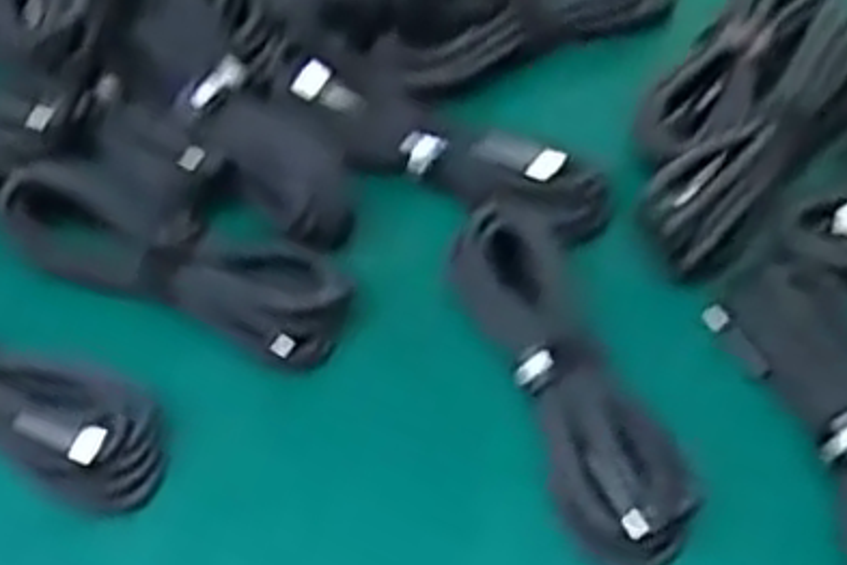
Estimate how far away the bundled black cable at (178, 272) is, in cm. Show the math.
Edge pixels: (0, 190), (343, 325)
Real size ~ 11.1 cm
Size in pixels = sqrt((343 - 0)**2 + (325 - 190)**2) = 369 px
Focal length ~ 1310 px
Depth = focal length * real size / size in pixels = 1310 * 11.1 / 369 = 39.4 cm
